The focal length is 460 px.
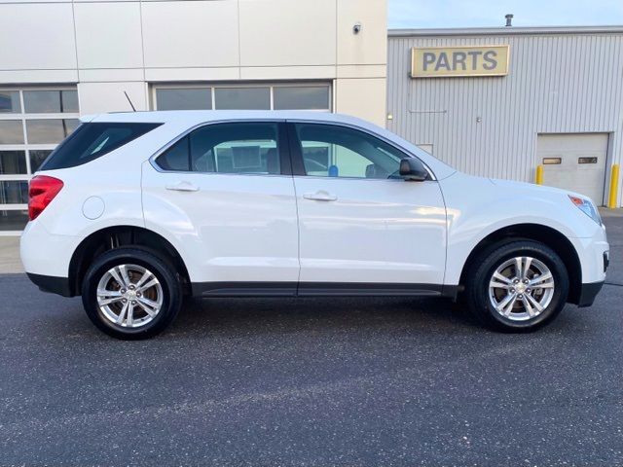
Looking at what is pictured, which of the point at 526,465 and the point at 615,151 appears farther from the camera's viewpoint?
the point at 615,151

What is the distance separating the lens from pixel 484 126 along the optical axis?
14383 mm

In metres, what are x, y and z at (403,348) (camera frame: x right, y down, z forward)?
(0.73, 0.92, 3.70)

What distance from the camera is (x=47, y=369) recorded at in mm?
3404

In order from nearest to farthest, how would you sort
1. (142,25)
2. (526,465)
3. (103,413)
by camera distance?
(526,465) → (103,413) → (142,25)

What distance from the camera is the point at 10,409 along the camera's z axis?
2842mm

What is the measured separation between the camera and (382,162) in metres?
3.93

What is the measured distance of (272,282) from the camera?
3832 millimetres

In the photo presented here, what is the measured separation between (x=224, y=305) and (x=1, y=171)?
762 cm

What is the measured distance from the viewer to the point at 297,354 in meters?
3.61

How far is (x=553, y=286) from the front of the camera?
388 cm

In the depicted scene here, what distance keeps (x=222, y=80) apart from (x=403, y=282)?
6.91 meters

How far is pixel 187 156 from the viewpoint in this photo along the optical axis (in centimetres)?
386

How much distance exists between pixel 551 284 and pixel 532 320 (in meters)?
0.34

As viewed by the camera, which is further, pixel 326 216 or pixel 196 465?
pixel 326 216

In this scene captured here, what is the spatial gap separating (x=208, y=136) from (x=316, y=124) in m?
0.92

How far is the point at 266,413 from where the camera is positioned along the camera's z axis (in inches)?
109

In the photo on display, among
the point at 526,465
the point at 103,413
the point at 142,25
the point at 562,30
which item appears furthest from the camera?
the point at 562,30

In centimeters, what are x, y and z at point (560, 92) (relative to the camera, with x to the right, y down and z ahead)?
(762, -431, 1423)

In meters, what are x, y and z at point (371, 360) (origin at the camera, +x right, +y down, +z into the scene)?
(0.45, 0.95, 3.48)

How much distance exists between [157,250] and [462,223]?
2543 mm

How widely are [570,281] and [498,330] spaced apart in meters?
0.74

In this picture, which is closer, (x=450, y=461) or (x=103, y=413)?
(x=450, y=461)
